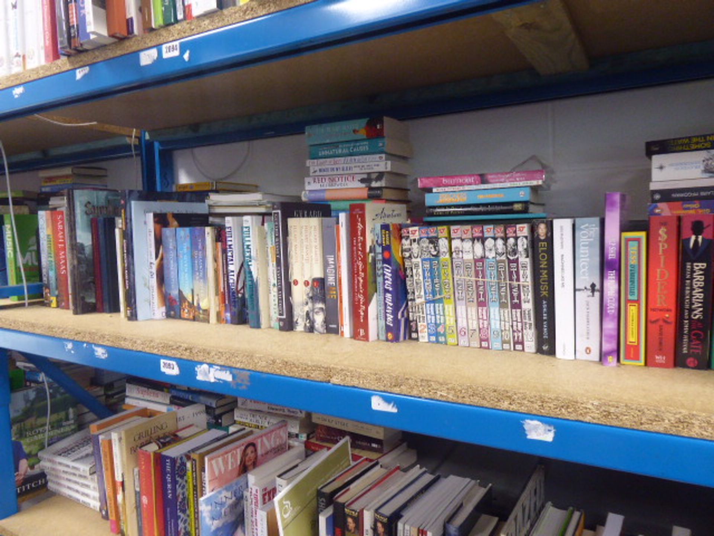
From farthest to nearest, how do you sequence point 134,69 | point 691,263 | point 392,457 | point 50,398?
1. point 50,398
2. point 392,457
3. point 134,69
4. point 691,263

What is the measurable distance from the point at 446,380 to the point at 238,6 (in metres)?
0.58

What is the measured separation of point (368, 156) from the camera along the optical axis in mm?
1023

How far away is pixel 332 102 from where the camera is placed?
48.3 inches

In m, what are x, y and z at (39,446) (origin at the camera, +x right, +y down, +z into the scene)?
(-0.85, 0.48, 1.36)

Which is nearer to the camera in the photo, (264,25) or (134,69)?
(264,25)

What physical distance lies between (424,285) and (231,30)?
1.52ft

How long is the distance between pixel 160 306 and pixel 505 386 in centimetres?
76

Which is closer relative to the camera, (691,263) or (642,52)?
(691,263)

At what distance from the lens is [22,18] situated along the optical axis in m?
1.04

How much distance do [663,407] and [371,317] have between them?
1.37 feet

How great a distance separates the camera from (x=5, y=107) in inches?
40.3

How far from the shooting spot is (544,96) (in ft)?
3.27

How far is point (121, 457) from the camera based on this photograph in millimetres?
1056

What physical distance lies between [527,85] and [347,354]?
0.66 metres

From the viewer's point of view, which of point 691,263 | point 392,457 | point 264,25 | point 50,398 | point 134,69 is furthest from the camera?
point 50,398

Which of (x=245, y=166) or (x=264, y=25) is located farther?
(x=245, y=166)

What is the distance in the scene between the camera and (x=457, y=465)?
3.43 ft

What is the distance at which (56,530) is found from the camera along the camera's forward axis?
1111mm

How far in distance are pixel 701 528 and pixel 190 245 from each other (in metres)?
1.01

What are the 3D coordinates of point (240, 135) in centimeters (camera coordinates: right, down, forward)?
(-32, -37, 142)

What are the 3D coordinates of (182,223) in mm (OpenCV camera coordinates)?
(-371, -95, 1077)

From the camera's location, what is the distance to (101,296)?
1142mm
